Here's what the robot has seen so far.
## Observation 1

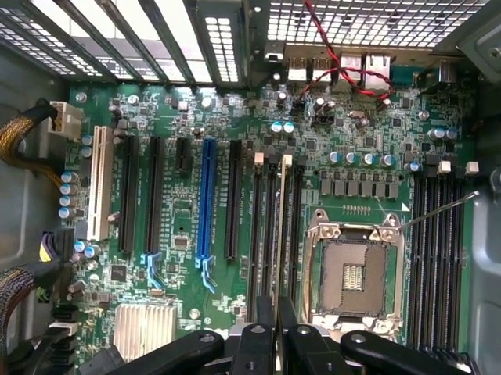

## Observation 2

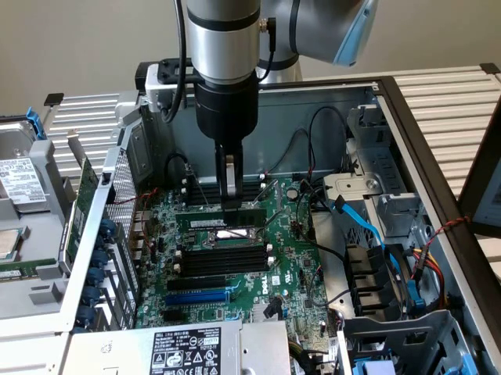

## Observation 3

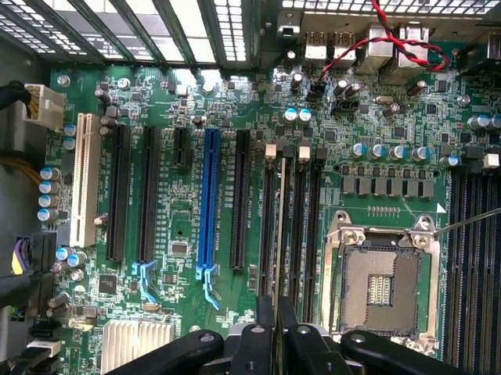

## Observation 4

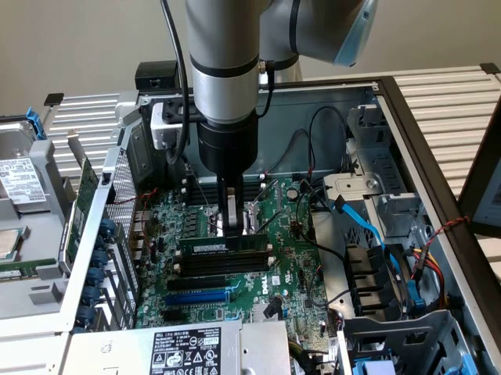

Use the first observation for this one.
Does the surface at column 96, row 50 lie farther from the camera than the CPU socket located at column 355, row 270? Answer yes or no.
No
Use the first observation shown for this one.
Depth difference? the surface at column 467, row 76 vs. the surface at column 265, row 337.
5.6 inches more distance.
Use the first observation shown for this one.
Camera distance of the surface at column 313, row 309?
It's roughly 9.3 inches from the lens.
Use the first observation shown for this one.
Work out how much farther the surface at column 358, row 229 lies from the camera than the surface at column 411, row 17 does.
The gap is 2.6 inches.
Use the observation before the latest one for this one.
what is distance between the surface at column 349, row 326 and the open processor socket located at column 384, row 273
It comes to 1.6 inches.
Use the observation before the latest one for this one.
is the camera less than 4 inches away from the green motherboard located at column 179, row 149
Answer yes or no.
No
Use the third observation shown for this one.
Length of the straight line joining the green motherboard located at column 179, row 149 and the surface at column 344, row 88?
Somewhere around 4.5 inches.
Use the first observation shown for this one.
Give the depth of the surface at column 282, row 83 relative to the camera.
Looks like 9.5 inches.
